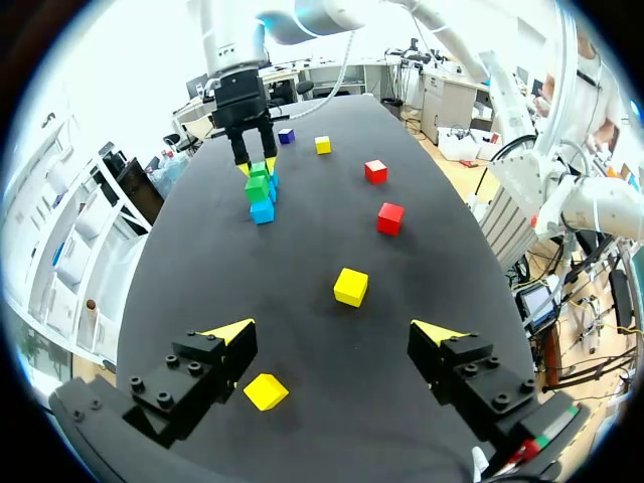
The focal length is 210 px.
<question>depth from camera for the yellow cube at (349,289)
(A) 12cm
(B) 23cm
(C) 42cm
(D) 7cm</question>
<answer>B</answer>
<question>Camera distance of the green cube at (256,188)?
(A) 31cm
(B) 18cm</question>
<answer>A</answer>
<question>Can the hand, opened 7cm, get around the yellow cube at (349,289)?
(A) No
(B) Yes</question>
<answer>B</answer>
